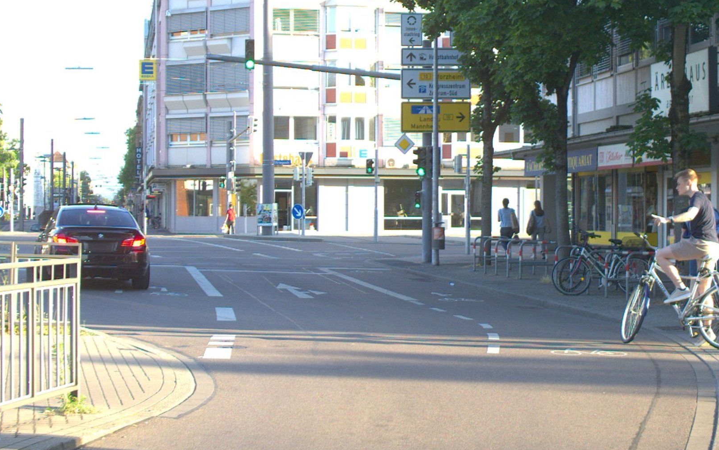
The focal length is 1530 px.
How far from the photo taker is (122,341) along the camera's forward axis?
15.8m

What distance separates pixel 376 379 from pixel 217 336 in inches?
184

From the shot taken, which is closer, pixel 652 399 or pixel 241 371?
pixel 652 399

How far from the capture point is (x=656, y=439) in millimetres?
10034

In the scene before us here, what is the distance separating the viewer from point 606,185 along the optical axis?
44678mm

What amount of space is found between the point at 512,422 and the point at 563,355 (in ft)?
16.2

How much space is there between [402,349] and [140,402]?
5.26 meters

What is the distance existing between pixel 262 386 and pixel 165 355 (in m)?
2.39

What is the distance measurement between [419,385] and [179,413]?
9.07 feet

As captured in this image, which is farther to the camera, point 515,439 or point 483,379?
point 483,379

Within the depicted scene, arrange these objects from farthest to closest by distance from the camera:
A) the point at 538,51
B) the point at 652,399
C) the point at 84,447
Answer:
the point at 538,51 > the point at 652,399 > the point at 84,447

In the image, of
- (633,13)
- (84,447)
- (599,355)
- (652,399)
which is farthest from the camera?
(633,13)

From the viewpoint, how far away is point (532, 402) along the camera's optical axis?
11665 millimetres

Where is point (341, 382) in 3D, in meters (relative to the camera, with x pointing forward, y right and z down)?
(12.47, -0.14, 1.27)

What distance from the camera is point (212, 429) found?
983 centimetres

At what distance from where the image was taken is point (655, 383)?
12866 millimetres

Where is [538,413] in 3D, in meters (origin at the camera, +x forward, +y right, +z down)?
(11.10, 1.30, 1.35)

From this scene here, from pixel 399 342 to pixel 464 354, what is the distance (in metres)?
1.58

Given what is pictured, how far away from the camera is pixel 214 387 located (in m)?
12.2

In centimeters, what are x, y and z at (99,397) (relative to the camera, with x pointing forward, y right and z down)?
(1097, -186, 123)

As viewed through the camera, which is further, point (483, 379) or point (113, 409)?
point (483, 379)

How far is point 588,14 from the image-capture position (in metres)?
25.4

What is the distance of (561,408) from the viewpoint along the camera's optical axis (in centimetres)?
1140
